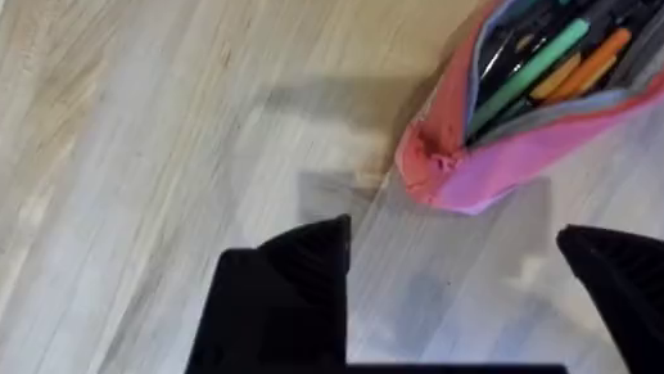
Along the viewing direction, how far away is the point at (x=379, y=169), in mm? Looks like 353 millimetres.
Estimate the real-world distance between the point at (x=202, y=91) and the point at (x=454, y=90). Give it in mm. Roughly 198 millimetres.
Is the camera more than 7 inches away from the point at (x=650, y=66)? yes
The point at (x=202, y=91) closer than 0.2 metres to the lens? no
